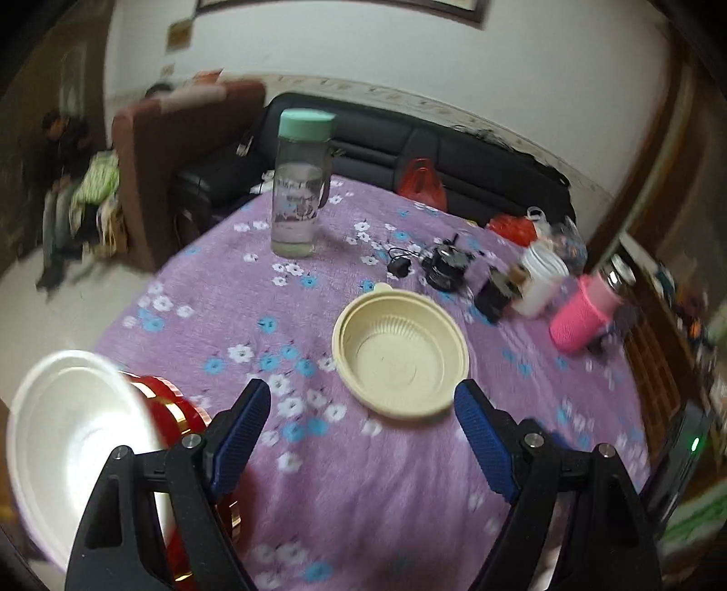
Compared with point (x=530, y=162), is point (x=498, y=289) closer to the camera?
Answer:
Yes.
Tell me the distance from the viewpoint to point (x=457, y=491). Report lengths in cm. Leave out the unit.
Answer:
22.4
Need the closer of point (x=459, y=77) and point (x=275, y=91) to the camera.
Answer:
point (x=459, y=77)
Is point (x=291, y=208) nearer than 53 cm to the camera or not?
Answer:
Yes.
